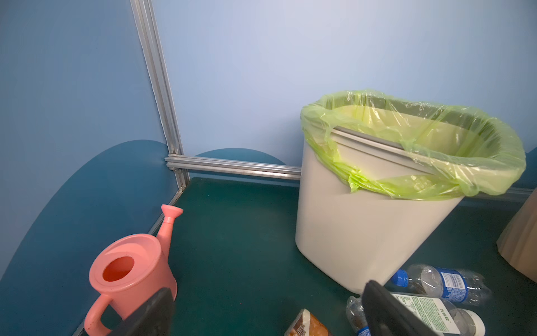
**Question:** If we want the gripper closer to the bin at [401, 152], do we nudge it right or left?
**Answer:** right

**Question:** To get the pink watering can at [120, 282] to the horizontal middle of the wrist-camera image, which way does it need to be moved sideways?
**Answer:** right

**Question:** In this photo, which way must the bin at [401, 152] travel vertically to reach the pink watering can at [120, 282]: up or down?
**Answer:** down

